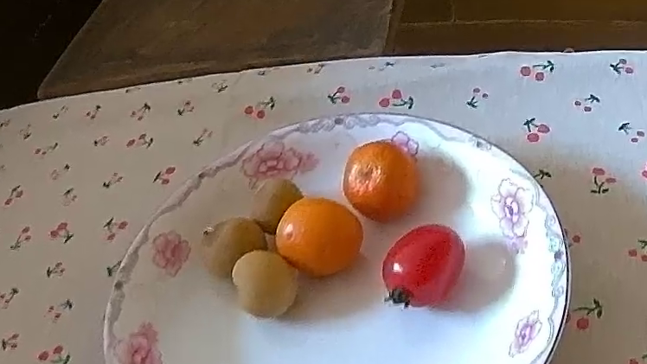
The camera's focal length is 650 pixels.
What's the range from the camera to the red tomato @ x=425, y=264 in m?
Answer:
0.247
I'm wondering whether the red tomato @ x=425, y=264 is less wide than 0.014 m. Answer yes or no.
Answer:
no
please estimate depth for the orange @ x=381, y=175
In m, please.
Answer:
0.272
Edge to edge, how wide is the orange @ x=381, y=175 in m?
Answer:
0.033
